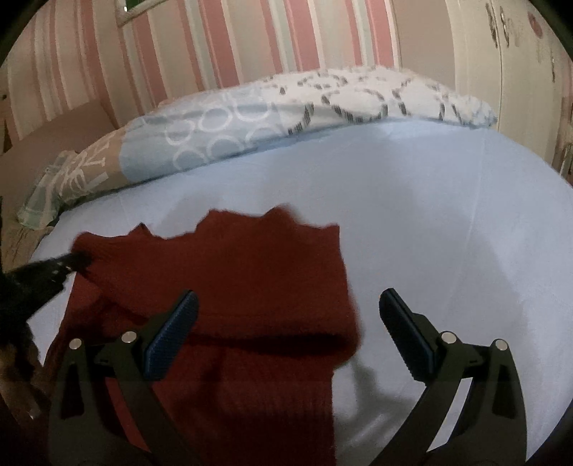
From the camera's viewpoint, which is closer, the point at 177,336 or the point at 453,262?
the point at 177,336

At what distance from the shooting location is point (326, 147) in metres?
0.435

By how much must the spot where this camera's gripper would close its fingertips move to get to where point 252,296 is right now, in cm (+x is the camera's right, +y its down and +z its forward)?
(-2.9, 1.8, 4.3)

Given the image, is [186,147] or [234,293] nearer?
[234,293]

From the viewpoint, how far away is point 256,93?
0.538 m

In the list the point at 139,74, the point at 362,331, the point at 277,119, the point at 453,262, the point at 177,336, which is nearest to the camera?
the point at 177,336

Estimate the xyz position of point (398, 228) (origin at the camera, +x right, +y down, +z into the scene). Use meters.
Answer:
(0.132, -0.001, 0.237)

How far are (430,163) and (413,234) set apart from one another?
0.667 ft

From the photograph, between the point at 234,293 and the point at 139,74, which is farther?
the point at 139,74

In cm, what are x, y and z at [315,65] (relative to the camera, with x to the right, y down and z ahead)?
(17.9, -102.8, 110.0)

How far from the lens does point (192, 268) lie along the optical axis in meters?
0.208

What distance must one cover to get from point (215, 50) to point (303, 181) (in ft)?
4.344

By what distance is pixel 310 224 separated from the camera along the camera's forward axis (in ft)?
0.891

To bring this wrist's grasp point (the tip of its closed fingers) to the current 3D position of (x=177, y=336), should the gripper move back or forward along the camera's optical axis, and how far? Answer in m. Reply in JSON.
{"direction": "back", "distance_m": 0.048}

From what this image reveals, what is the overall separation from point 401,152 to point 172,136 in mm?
546

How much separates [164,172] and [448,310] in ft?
2.127

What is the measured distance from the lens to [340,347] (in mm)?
147

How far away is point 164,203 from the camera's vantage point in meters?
0.402

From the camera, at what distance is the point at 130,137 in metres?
0.510

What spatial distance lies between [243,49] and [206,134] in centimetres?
103.9

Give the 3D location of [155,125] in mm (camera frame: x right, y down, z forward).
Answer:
(-380, -300, 506)

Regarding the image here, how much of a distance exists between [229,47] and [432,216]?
4.789 ft

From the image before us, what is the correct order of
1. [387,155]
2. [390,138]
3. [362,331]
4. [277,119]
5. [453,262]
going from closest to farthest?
[362,331], [453,262], [387,155], [390,138], [277,119]

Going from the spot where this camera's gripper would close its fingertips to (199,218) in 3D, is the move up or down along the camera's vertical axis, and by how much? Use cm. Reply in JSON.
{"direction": "up", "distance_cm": 5.4}

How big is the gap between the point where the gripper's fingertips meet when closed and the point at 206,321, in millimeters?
81

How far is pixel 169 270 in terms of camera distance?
206 millimetres

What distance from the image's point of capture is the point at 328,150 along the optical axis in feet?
1.395
